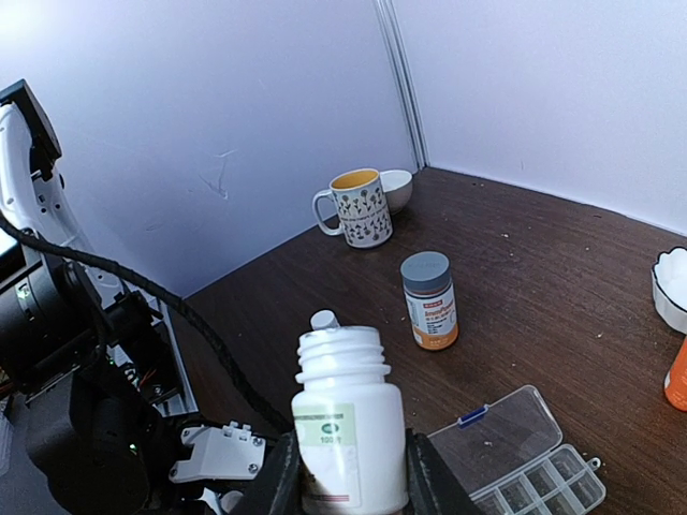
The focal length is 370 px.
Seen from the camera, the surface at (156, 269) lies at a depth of 26.4in.
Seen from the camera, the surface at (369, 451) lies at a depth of 3.0in.
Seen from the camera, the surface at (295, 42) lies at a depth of 27.0in.
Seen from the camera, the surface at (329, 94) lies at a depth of 30.2in.
